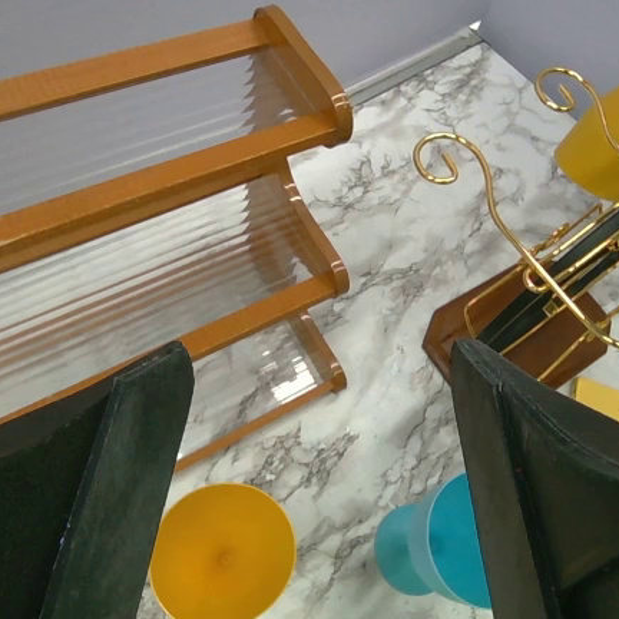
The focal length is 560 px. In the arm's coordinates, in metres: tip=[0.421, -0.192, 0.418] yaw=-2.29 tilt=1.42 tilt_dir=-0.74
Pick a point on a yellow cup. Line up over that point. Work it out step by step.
Yellow cup: pixel (222, 560)
Going straight down, the gripper lands at: (272, 507)
Gap right in the image ≈ -0.030 m
Gap up in the image ≈ -0.025 m
Image right, in the arm's axes = (cos(yaw), sin(yaw)) = (cos(-2.29), sin(-2.29)) = (-0.659, -0.752)
Image up, in the arm's axes = (-sin(yaw), cos(yaw)) = (0.752, -0.659)
Move = gap right × image right + gap up × image up = -0.030 × (-0.659, -0.752) + (-0.025) × (0.752, -0.659) = (0.001, 0.039) m
Goal = tip + move = (0.421, -0.192) + (0.001, 0.039) = (0.422, -0.153) m
Distance to move = √(0.001² + 0.039²) = 0.039 m
Already lined up (within 0.02 m)? 0.039 ≥ 0.02, so no
